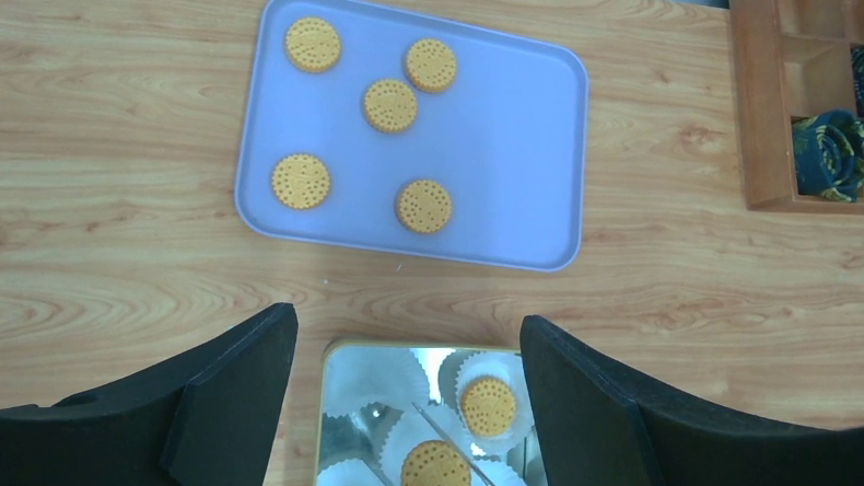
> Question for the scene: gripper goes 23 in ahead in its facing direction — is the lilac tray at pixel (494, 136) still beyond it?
no
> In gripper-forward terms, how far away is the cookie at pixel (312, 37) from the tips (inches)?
approx. 12.9 in
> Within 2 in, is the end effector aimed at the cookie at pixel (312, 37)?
no
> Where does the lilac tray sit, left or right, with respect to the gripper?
right
